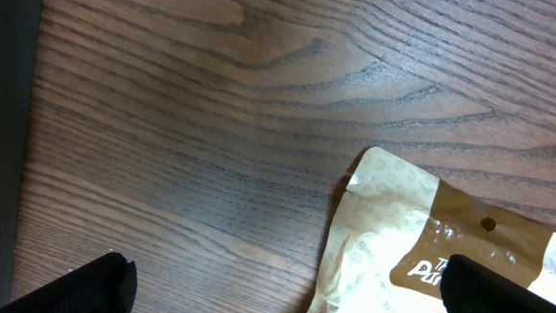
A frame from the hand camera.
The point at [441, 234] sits 16 cm from the camera.
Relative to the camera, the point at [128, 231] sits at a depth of 19 cm.
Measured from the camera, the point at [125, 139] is 17 cm away.
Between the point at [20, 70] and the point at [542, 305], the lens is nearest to the point at [542, 305].
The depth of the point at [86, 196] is 19 cm.
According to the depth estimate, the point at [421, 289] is 17 cm from the camera.
